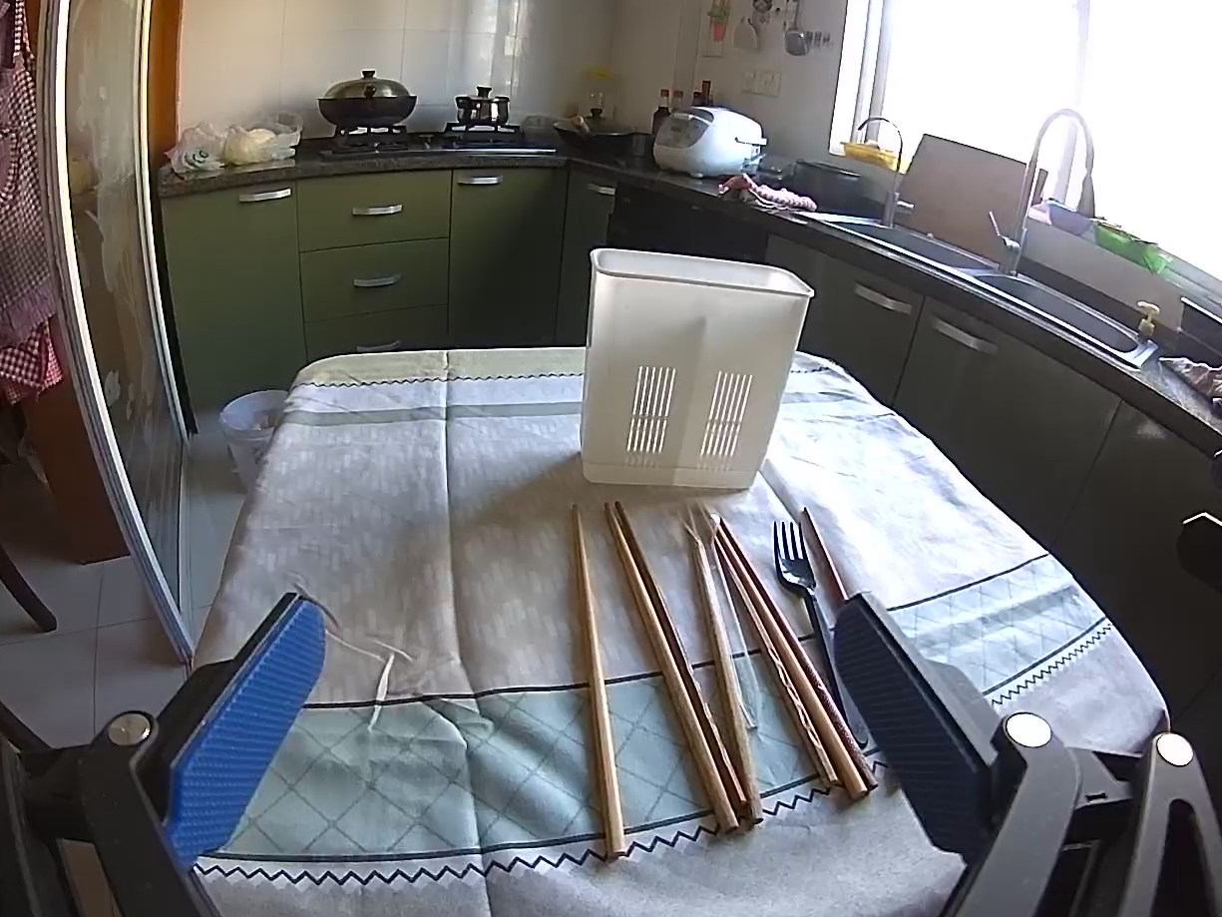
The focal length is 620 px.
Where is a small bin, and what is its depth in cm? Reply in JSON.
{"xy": [690, 341], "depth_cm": 38.7}
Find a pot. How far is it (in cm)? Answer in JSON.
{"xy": [358, 103], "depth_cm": 158.9}
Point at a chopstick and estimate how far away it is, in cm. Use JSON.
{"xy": [585, 585], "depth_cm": 35.1}
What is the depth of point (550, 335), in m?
2.19
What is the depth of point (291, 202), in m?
1.51
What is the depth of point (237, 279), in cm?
153.4
